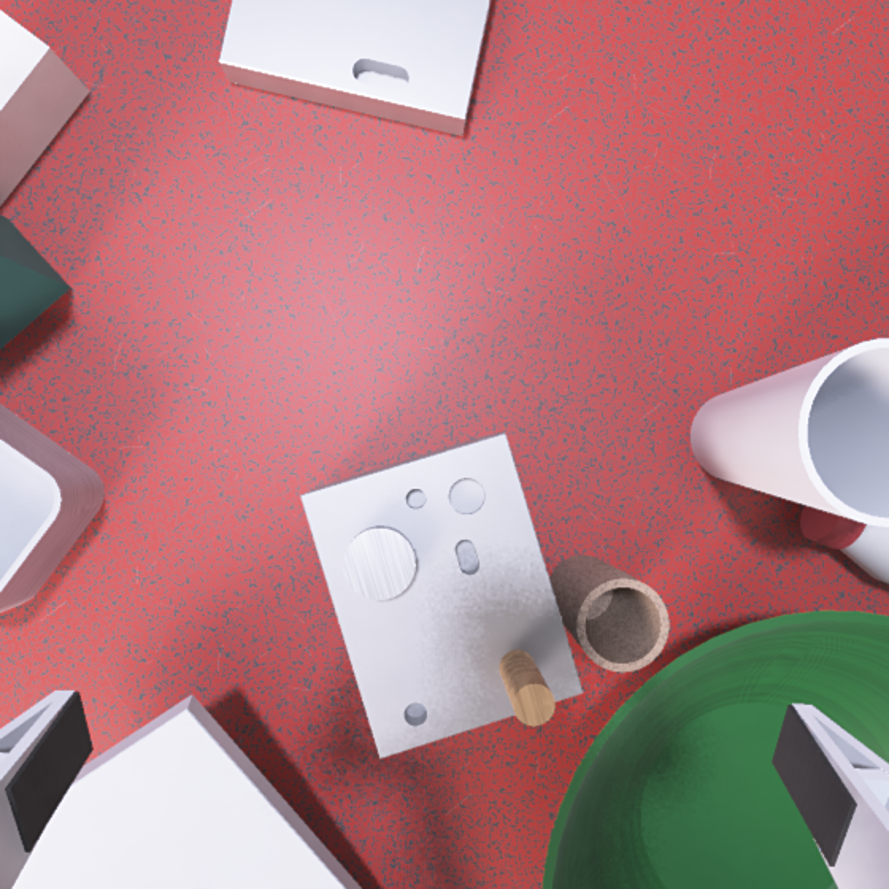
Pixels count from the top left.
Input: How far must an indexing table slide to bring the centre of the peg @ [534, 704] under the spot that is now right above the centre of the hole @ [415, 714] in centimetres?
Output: 4.4cm
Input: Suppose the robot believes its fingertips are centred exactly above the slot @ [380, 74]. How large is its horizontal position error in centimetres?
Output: 22.1cm
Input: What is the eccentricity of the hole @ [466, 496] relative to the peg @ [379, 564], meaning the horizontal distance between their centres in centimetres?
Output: 4.2cm
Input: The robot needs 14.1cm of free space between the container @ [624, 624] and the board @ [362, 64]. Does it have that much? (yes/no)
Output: yes
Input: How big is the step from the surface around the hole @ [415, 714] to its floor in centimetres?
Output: 0.8cm
